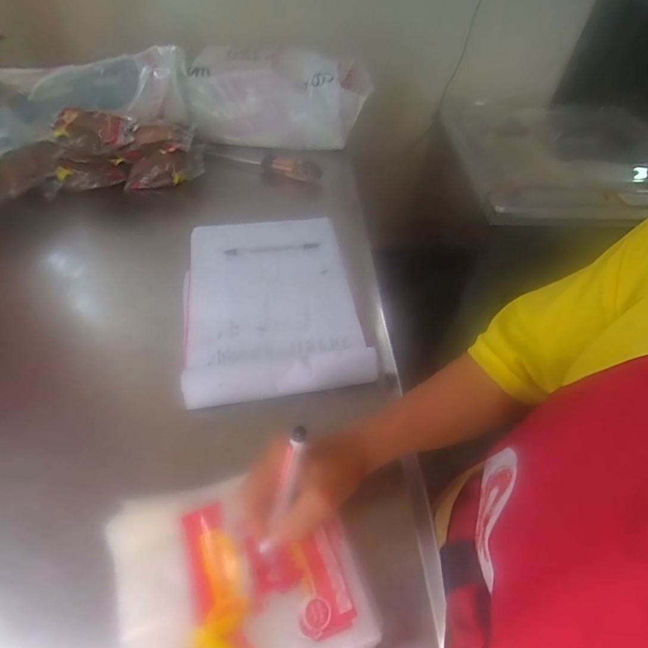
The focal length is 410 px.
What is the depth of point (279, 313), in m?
0.53
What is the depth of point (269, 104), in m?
0.76
